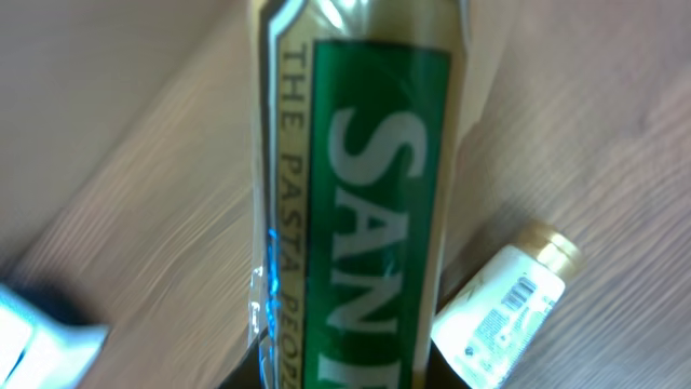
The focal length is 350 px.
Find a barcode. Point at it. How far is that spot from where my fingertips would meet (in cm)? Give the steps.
Where the fingertips would meet: at (341, 321), depth ~ 9.5 cm
Barcode: at (522, 291), depth ~ 24.4 cm
Ahead = object depth - fingertip depth = 24.4 - 9.5 = 14.9 cm
Right of the fingertips ~ 12.6 cm
Down from the fingertips ~ 3.4 cm
Straight-line distance = sqrt(ahead**2 + right**2 + down**2) = sqrt(14.9**2 + 12.6**2 + 3.4**2) = 19.8 cm
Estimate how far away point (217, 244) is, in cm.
35.7
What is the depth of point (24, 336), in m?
0.327
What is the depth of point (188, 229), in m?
0.367
